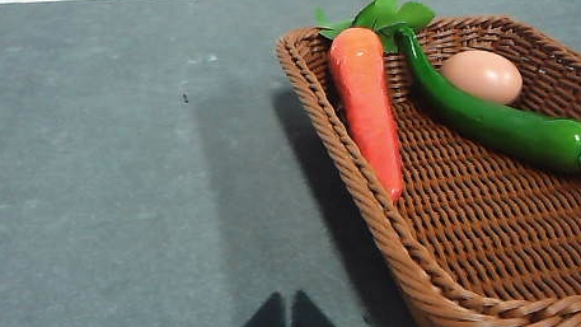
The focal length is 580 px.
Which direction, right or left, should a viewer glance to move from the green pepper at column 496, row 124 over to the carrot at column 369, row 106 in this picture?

left

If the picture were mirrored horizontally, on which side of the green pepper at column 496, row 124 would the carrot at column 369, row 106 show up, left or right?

right

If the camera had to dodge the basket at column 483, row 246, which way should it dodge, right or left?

left

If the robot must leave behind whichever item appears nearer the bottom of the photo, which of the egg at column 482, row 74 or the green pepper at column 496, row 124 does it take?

the egg

